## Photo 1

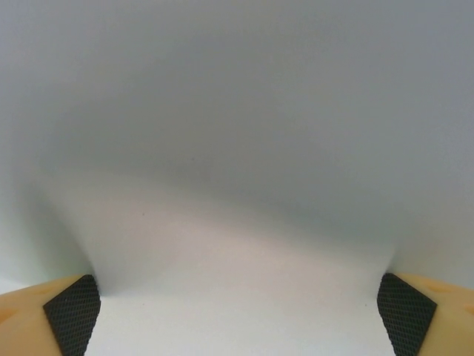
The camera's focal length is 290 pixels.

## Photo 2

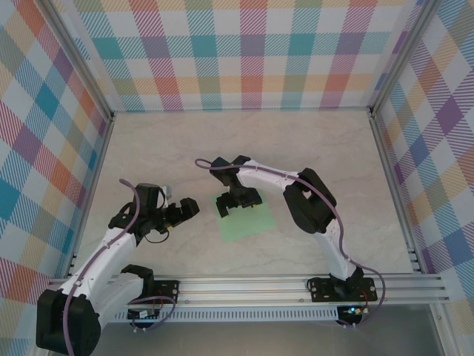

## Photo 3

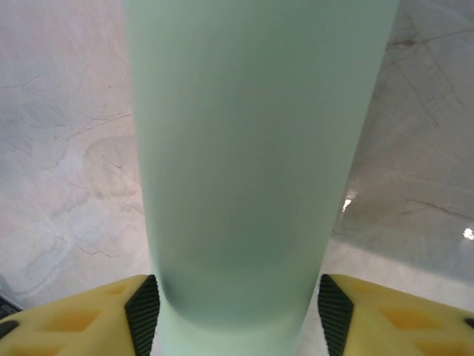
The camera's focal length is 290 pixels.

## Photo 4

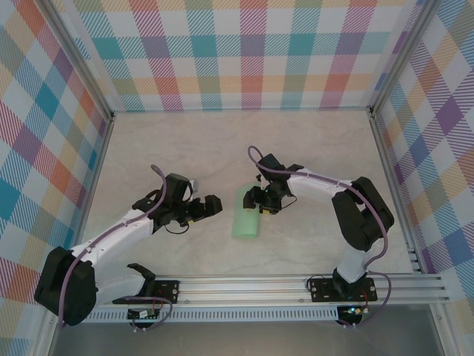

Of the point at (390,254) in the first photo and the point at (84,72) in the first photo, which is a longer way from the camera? the point at (390,254) in the first photo
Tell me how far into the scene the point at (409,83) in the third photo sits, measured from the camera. 7.6cm
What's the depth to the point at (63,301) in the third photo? 7.1cm
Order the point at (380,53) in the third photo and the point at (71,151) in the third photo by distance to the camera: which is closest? the point at (380,53) in the third photo
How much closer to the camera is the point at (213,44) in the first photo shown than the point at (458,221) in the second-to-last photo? 2.4cm
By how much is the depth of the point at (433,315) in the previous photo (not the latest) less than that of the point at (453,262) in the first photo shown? 2.3cm
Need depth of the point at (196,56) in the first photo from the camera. 6.1cm
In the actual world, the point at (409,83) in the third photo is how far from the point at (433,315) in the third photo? 5.6cm
